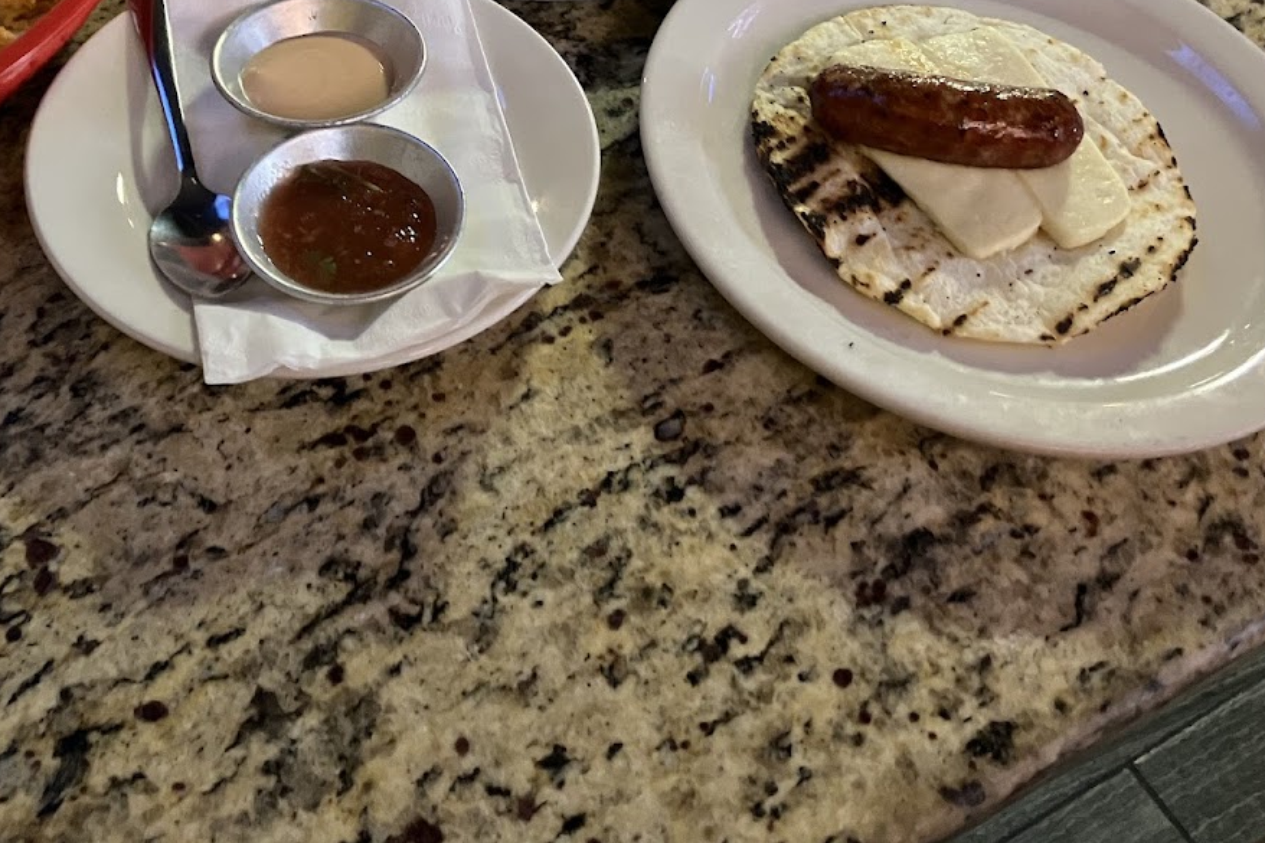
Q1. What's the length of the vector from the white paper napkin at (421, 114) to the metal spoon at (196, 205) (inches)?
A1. 3.0 inches

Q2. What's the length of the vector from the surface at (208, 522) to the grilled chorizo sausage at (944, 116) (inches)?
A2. 9.7 inches

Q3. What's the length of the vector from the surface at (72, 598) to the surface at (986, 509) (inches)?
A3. 9.7 inches

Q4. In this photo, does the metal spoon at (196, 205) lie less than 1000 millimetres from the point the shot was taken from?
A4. yes

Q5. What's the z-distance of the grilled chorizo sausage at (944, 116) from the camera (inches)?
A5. 17.5 inches

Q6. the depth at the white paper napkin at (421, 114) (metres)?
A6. 0.456 metres

